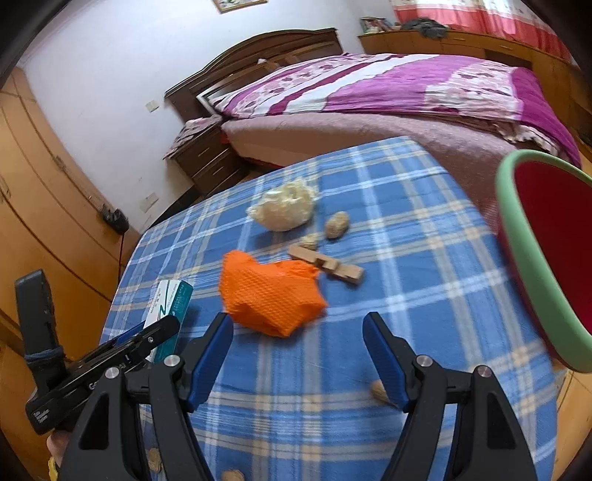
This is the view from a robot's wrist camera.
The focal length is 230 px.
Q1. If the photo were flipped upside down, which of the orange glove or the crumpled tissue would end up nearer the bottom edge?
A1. The crumpled tissue.

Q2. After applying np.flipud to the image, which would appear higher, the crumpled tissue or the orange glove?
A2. The orange glove.

